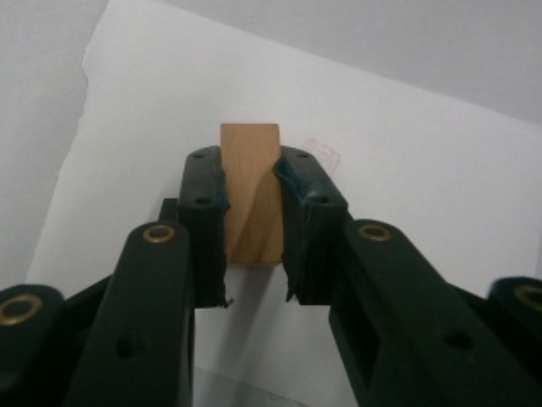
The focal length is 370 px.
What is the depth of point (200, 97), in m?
0.120
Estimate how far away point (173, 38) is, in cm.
12.4
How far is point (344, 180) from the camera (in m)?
0.115
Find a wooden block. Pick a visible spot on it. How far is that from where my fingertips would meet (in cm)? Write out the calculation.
Where the fingertips would meet: pixel (245, 187), depth ≈ 10.8 cm
Wooden block: pixel (249, 139), depth ≈ 10.0 cm
Ahead = object depth - fingertip depth = 10.0 - 10.8 = -0.8 cm
Right of the fingertips ≈ 0.1 cm
Down from the fingertips ≈ -1.3 cm
Total distance = sqrt(ahead^2 + right^2 + down^2) = sqrt((-0.8)^2 + 0.1^2 + (-1.3)^2) = 1.5 cm
